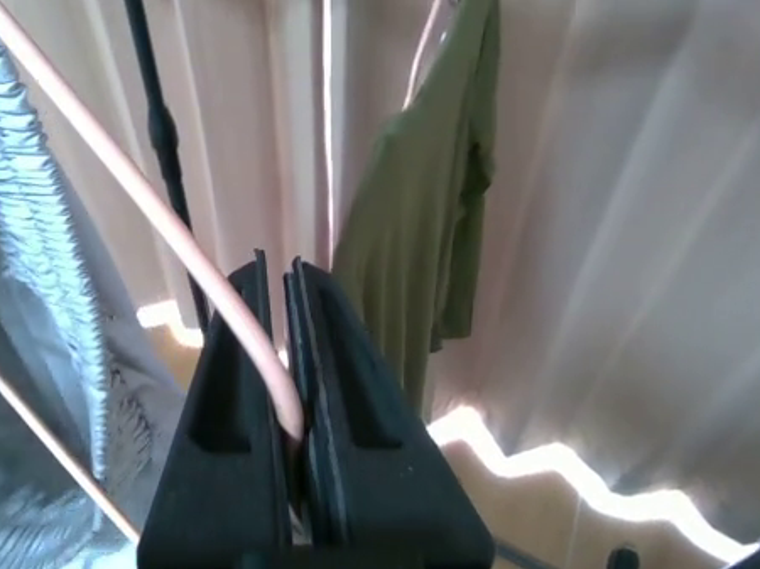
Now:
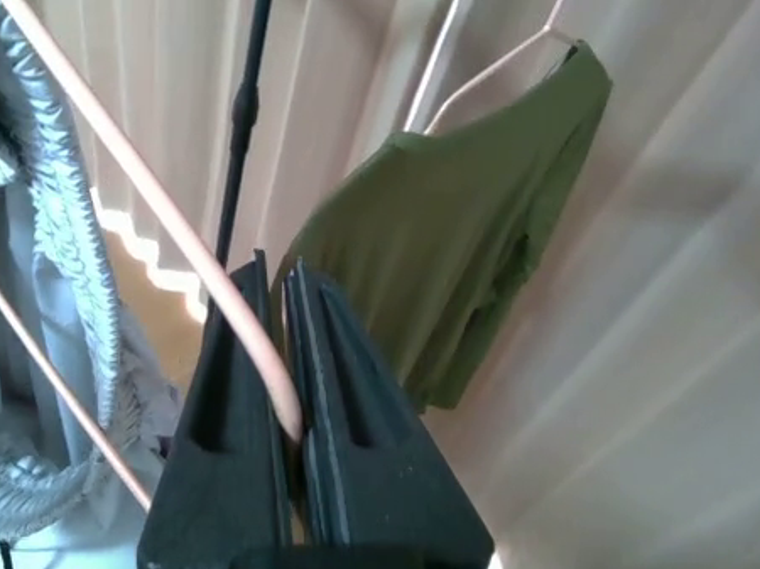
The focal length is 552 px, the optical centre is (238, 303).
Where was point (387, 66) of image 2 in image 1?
[281, 34]
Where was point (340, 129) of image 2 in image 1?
[258, 113]
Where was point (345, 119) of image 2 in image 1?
[259, 101]
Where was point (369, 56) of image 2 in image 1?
[257, 34]
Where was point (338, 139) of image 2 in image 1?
[260, 123]
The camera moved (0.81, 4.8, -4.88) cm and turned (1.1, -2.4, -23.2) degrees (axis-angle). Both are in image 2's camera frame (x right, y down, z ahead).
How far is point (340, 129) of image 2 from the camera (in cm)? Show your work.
Same point in image 1: (258, 113)
Lens distortion: small
Corrected for the turn = (258, 113) rotated by (-1.1, 2.4, 23.2) degrees = (352, 151)
Disparity in y = 151 - 129 = 22 px
Pixels from centre = 151 - 303 = -152 px
Depth = (focal length * move down - pixels from centre * move ahead) / disparity = (552 * 4.8 - (-152) * (-4.88)) / 22 = (2649.6 - 741.76) / 22 = 1907.84 / 22 = 86.7 cm
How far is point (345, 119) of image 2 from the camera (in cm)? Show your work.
Same point in image 1: (259, 101)
Lens distortion: small
Corrected for the turn = (259, 101) rotated by (-1.1, 2.4, 23.2) degrees = (357, 141)
Disparity in y = 141 - 119 = 22 px
Pixels from centre = 141 - 303 = -162 px
Depth = (focal length * move down - pixels from centre * move ahead) / disparity = (552 * 4.8 - (-162) * (-4.88)) / 22 = (2649.6 - 790.56) / 22 = 1859.04 / 22 = 84.5 cm
